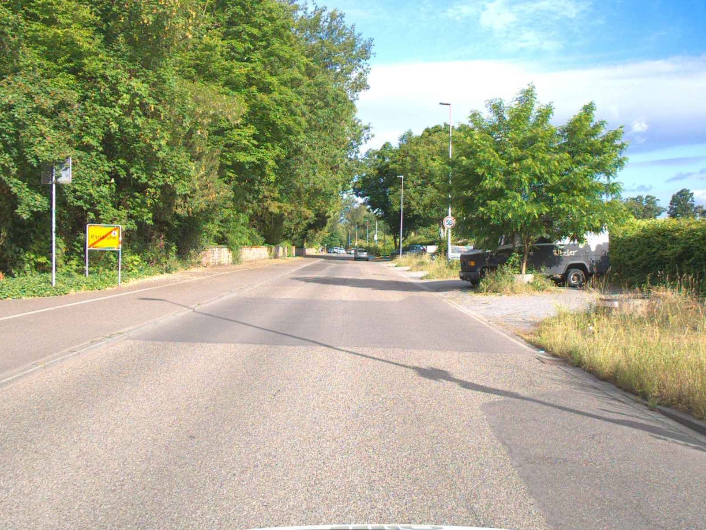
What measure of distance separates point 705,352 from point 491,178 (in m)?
14.8

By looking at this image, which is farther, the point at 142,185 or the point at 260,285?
the point at 142,185

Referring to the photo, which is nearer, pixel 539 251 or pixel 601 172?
pixel 601 172

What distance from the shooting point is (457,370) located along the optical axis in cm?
880

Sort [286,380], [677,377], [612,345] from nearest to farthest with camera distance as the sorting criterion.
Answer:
1. [677,377]
2. [286,380]
3. [612,345]

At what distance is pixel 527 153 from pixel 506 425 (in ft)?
54.1

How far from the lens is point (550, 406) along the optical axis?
7.03m

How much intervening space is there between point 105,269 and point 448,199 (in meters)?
11.9

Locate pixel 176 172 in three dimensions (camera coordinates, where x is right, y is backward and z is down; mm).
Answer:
(-5989, -24139, -2977)

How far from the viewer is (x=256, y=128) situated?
3772 cm

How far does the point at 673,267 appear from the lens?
2267 cm

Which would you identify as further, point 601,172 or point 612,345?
point 601,172

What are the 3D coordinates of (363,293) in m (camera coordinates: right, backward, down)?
(0.34, -22.18, 0.85)

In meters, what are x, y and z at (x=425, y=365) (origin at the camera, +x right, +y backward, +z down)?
(0.92, -9.13, 1.22)

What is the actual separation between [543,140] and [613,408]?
15283 mm

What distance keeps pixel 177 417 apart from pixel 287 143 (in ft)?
121

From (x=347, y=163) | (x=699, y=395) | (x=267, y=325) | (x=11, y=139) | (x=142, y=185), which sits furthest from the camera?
(x=347, y=163)

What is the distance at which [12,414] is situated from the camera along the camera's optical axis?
6.24m

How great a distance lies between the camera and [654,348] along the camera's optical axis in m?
7.75

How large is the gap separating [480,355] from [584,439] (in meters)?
4.32

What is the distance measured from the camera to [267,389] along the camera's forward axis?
292 inches

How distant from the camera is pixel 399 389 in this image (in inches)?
297

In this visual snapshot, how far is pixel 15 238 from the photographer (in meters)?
21.8
